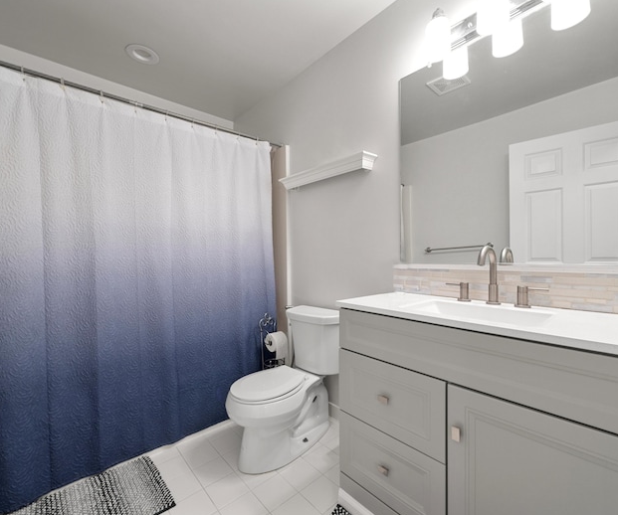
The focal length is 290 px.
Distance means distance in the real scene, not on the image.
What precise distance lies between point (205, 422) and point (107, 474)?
20.3 inches

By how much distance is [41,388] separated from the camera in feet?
4.31

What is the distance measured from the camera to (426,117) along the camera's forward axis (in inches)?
56.5

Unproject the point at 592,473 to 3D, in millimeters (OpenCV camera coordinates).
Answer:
(645, 493, 647)

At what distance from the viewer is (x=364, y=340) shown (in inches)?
44.3

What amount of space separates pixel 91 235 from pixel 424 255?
167 cm

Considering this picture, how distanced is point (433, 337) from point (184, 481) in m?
1.42

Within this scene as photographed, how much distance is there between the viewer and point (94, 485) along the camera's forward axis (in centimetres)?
140

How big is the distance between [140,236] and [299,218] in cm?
102

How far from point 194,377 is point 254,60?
209cm

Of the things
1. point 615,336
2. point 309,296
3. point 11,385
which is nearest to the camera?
point 615,336

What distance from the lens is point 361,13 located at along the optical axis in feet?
5.21

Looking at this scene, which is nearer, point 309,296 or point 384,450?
point 384,450

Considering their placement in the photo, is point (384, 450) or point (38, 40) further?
point (38, 40)

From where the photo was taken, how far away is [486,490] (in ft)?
2.64

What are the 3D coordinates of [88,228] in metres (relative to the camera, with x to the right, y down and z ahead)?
(-1.10, -0.15, 1.45)

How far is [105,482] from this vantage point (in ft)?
4.64

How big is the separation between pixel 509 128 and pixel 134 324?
2.01 metres

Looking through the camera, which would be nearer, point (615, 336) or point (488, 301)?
point (615, 336)

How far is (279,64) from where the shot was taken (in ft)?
6.53

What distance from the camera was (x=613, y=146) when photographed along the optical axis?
0.96m

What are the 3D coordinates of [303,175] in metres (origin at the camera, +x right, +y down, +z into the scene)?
(-0.04, -0.55, 1.96)

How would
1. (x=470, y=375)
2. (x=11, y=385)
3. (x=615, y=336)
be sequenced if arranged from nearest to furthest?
(x=615, y=336) < (x=470, y=375) < (x=11, y=385)
